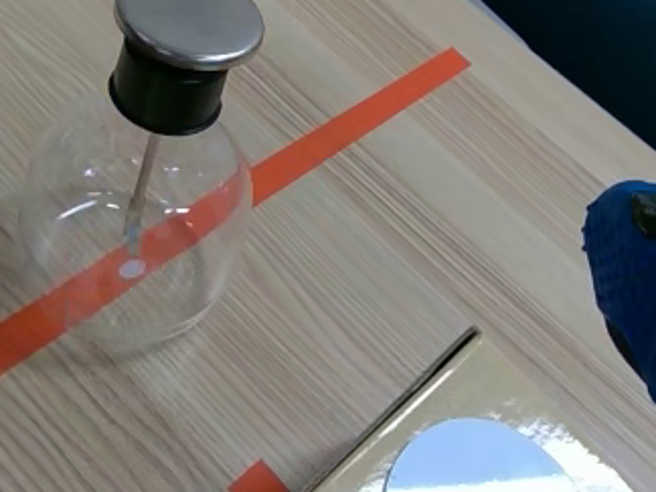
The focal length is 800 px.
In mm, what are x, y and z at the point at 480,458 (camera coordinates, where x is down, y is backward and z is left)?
(67, -255, -48)

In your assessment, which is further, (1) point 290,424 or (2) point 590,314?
(2) point 590,314

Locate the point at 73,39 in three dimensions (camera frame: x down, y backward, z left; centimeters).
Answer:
(-11.9, -44.7, 14.6)

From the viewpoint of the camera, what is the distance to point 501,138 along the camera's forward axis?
518 millimetres

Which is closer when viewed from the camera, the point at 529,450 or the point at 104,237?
the point at 529,450

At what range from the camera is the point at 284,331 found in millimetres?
384

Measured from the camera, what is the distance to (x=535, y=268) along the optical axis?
18.14 inches

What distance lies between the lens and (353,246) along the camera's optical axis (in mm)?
427

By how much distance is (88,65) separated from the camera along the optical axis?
44.0cm

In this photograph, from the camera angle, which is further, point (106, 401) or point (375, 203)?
point (375, 203)

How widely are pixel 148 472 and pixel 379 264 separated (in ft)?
0.53

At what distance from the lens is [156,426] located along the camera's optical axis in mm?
339

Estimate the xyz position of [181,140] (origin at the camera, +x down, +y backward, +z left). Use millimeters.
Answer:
(-38, -285, 53)

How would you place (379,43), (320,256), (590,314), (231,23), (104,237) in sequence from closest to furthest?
(231,23)
(104,237)
(320,256)
(590,314)
(379,43)

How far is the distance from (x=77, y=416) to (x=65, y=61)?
0.678ft

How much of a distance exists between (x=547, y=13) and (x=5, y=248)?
0.47 m

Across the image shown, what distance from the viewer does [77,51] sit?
1.453 feet

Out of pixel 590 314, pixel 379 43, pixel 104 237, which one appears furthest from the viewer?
pixel 379 43

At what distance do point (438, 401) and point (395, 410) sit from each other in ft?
0.05

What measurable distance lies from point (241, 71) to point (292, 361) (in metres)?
0.19

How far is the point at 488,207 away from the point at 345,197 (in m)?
0.09

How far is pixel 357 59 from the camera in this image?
1.699 ft

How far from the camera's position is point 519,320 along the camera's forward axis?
43.4 centimetres
